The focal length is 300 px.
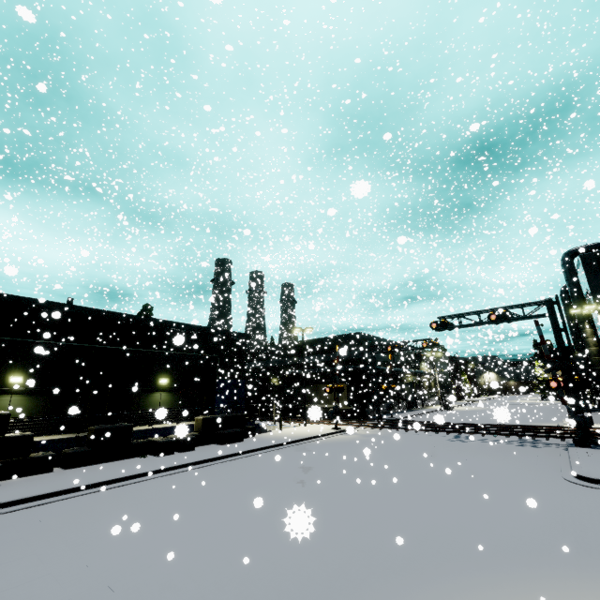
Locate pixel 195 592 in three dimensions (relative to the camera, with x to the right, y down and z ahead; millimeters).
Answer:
(-2042, 5704, 5859)

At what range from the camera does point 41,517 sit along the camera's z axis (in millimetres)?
9711

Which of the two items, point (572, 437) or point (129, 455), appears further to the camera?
point (572, 437)

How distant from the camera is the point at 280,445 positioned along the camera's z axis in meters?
20.7

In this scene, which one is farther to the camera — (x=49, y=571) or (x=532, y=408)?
(x=532, y=408)

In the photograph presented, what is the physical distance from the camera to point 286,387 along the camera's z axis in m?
41.1

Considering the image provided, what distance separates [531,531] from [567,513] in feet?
7.27

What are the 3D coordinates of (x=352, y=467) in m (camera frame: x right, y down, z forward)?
(2.65, 8.36, 14.99)

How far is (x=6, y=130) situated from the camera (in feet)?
21.1

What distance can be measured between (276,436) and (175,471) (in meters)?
10.4

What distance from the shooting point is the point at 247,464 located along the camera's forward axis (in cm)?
1608

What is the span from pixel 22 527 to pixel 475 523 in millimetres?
13299

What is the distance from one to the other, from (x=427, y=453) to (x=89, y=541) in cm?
1665

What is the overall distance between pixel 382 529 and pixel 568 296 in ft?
148

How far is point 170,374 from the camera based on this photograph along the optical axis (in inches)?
880

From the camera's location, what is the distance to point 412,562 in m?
6.71

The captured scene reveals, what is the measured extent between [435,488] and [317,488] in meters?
4.53

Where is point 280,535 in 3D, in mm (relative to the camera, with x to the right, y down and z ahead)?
(-518, 6349, 8078)

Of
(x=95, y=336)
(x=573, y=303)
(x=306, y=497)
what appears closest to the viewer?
(x=306, y=497)

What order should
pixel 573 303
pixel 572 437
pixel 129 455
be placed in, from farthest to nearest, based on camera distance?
1. pixel 573 303
2. pixel 572 437
3. pixel 129 455

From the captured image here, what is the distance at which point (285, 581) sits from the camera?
611 cm

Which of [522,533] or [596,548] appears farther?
[522,533]

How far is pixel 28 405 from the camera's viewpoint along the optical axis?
53.1ft
